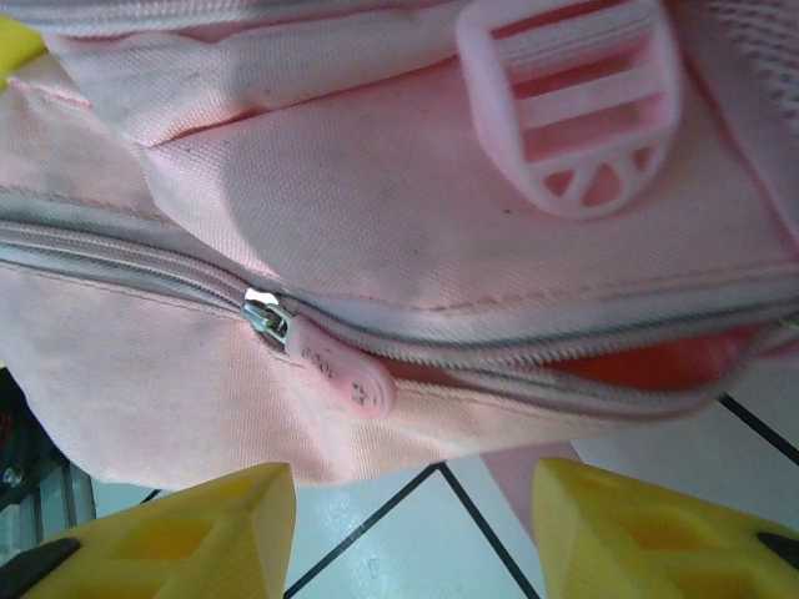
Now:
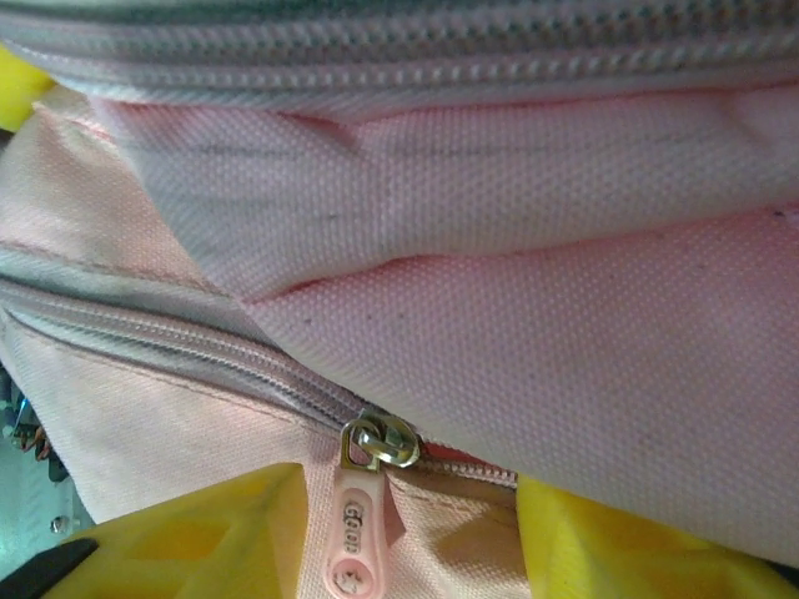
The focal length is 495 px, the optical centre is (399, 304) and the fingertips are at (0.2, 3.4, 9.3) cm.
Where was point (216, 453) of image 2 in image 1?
[146, 344]
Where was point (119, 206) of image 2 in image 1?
[74, 152]
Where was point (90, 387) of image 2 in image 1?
[47, 300]
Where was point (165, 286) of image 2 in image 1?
[108, 213]
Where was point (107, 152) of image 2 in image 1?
[64, 112]
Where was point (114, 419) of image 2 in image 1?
[66, 326]
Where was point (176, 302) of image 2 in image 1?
[116, 226]
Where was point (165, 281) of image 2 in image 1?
[108, 209]
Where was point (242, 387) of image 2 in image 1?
[165, 289]
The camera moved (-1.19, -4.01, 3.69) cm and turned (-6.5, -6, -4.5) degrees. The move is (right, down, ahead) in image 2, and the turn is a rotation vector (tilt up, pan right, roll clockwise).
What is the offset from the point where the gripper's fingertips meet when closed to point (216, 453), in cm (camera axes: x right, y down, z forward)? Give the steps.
Match in image 1: (146, 344)
Lens distortion: small
Without the rotation = (146, 344) rotated by (6.5, 6, 4.5) degrees = (208, 270)
Disparity in y = 270 - 453 = -183 px
Pixels from centre = 270 - 304 = -34 px
Depth = (focal length * move down - pixels from centre * move ahead) / disparity = (495 * (-4.01) - (-34) * 3.69) / (-183) = (-1984.95 - (-125.46)) / (-183) = -1859.49 / (-183) = 10.2 cm
Right of the camera = (x - centre x) * depth / focal length = (216 - 399) * 10.2 / 495 = -3.8 cm
Down from the camera = (y - centre y) * depth / focal length = (453 - 304) * 10.2 / 495 = 3.1 cm
Offset = (right, down, depth) - fingertips = (-3.8, 3.1, 10.2) - (0.2, 3.4, 9.3) = (-4.0, -0.3, 0.9) cm
Between the fingers? maybe
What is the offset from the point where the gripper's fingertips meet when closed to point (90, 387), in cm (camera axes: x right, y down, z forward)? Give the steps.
Match in image 1: (47, 300)
Lens distortion: small
Without the rotation = (47, 300) rotated by (6.5, 6, 4.5) degrees = (120, 221)
Disparity in y = 221 - 387 = -166 px
Pixels from centre = 221 - 304 = -83 px
Depth = (focal length * move down - pixels from centre * move ahead) / disparity = (495 * (-4.01) - (-83) * 3.69) / (-166) = (-1984.95 - (-306.27)) / (-166) = -1678.68 / (-166) = 10.1 cm
Right of the camera = (x - centre x) * depth / focal length = (90 - 399) * 10.1 / 495 = -6.3 cm
Down from the camera = (y - centre y) * depth / focal length = (387 - 304) * 10.1 / 495 = 1.7 cm
Offset = (right, down, depth) - fingertips = (-6.3, 1.7, 10.1) - (0.2, 3.4, 9.3) = (-6.5, -1.7, 0.8) cm
Between the fingers? no
